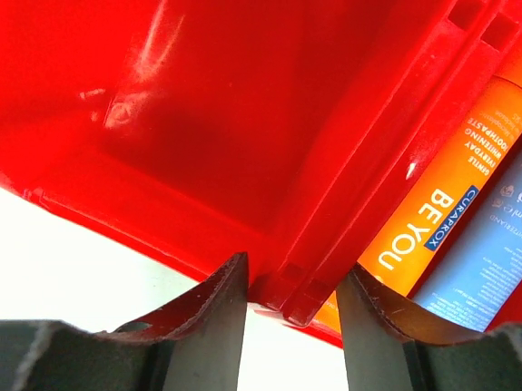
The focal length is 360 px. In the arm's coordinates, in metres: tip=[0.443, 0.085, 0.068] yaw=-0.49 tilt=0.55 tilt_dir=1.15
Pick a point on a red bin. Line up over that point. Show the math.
Red bin: pixel (181, 108)
Where the gripper would land: (291, 259)
Gap right in the picture: about -0.057 m
Gap up in the picture: about 0.059 m
Picture right, in the arm's axes = (cos(yaw), sin(yaw)) = (cos(-0.49), sin(-0.49)) = (0.882, -0.471)
Picture up, in the arm's axes = (-sin(yaw), cos(yaw)) = (0.471, 0.882)
Move = gap right * picture right + gap up * picture up = -0.057 * (0.882, -0.471) + 0.059 * (0.471, 0.882) = (-0.022, 0.079) m
New position = tip + move = (0.443, 0.085) + (-0.022, 0.079) = (0.421, 0.164) m
Distance to move = sqrt((-0.022)^2 + 0.079^2) = 0.082 m
Lined up before the move (within 0.02 m)? 0.082 >= 0.02, so no
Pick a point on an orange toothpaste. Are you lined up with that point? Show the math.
Orange toothpaste: pixel (463, 180)
Where the gripper would land: (291, 259)
Gap right in the picture: about 0.075 m
Gap up in the picture: about 0.029 m
Picture right, in the arm's axes = (cos(yaw), sin(yaw)) = (cos(-0.49), sin(-0.49)) = (0.882, -0.471)
Picture up, in the arm's axes = (-sin(yaw), cos(yaw)) = (0.471, 0.882)
Move = gap right * picture right + gap up * picture up = 0.075 * (0.882, -0.471) + 0.029 * (0.471, 0.882) = (0.080, -0.010) m
New position = tip + move = (0.443, 0.085) + (0.080, -0.010) = (0.523, 0.075) m
Distance to move = sqrt(0.080^2 + (-0.010)^2) = 0.081 m
Lined up (within 0.02 m)? 0.081 >= 0.02, so no
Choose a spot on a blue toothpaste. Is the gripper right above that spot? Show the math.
Blue toothpaste: pixel (521, 227)
Where the gripper would land: (291, 259)
Gap right in the picture: about 0.105 m
Gap up in the picture: about 0.006 m
Picture right, in the arm's axes = (cos(yaw), sin(yaw)) = (cos(-0.49), sin(-0.49)) = (0.882, -0.471)
Picture up, in the arm's axes = (-sin(yaw), cos(yaw)) = (0.471, 0.882)
Move = gap right * picture right + gap up * picture up = 0.105 * (0.882, -0.471) + 0.006 * (0.471, 0.882) = (0.095, -0.044) m
New position = tip + move = (0.443, 0.085) + (0.095, -0.044) = (0.538, 0.041) m
Distance to move = sqrt(0.095^2 + (-0.044)^2) = 0.105 m
Lined up (within 0.02 m)? 0.105 >= 0.02, so no
